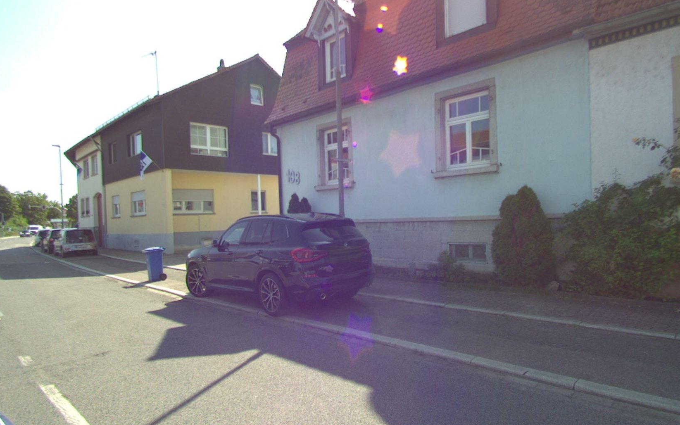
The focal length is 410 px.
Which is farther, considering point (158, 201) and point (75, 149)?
point (75, 149)

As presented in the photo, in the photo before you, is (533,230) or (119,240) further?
(119,240)

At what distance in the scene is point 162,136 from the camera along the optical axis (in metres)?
20.2

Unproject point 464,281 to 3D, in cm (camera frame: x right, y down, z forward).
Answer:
(263, 141, 872)

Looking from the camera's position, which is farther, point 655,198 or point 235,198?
point 235,198

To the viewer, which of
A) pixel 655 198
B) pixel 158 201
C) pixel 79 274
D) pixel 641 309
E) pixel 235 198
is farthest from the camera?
pixel 235 198

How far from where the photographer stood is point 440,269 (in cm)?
898

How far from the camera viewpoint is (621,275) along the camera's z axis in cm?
660

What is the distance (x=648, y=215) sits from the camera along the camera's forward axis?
690 cm

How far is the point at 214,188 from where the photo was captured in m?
23.2

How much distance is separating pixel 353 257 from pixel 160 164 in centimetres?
1663

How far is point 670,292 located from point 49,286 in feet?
47.2

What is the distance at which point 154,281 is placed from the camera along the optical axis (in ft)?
37.9

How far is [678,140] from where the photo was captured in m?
6.71

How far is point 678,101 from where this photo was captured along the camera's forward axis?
21.9 feet

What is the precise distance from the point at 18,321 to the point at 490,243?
356 inches

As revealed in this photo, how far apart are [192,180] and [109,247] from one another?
28.3ft

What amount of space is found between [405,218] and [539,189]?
319cm

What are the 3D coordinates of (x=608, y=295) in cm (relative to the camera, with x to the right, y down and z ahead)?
(441, 133, 682)

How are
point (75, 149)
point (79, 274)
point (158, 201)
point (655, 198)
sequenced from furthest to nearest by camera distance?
point (75, 149), point (158, 201), point (79, 274), point (655, 198)

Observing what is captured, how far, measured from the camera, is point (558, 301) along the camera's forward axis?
6688mm

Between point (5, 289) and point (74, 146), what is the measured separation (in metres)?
21.8

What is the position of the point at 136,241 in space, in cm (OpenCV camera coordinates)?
(-1141, 159, 2284)
